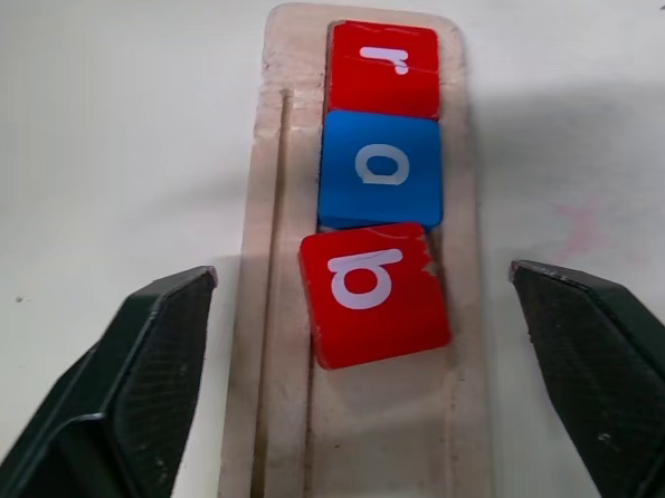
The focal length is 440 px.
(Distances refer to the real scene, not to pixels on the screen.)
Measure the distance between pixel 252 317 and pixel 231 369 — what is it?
0.042 ft

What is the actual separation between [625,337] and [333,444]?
2.52 inches

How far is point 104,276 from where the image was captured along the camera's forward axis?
113 mm

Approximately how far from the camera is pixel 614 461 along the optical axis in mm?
69

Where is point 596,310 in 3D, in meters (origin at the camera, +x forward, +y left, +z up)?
(0.073, -0.044, -0.010)

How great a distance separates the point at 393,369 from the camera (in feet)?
0.35

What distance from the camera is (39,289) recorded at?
112 mm

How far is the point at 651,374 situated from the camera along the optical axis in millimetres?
62

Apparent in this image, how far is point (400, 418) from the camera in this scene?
0.10 m

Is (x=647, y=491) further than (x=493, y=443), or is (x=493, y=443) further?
(x=493, y=443)

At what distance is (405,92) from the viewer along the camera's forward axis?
12.5cm

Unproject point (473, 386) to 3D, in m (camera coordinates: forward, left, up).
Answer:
(0.107, -0.034, -0.033)

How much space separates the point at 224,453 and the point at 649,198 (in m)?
0.14

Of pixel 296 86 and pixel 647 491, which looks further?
pixel 296 86

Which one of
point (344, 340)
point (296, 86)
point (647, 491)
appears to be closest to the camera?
point (647, 491)

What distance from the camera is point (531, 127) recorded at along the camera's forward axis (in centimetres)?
13.6

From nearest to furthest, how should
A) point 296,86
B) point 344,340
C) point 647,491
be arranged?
point 647,491 → point 344,340 → point 296,86

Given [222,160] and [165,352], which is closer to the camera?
[165,352]

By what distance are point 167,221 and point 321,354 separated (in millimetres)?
56

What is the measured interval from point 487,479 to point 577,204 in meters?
0.08

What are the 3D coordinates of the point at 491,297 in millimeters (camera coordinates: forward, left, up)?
(117, -42, -13)

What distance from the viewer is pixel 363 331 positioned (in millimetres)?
98

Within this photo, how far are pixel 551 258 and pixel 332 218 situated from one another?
6.3 cm
